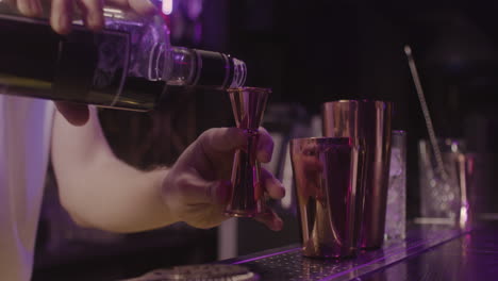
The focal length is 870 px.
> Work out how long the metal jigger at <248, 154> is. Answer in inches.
That's around 4.4in.
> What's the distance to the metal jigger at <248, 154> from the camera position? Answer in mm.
Roughly 762mm from the viewpoint.
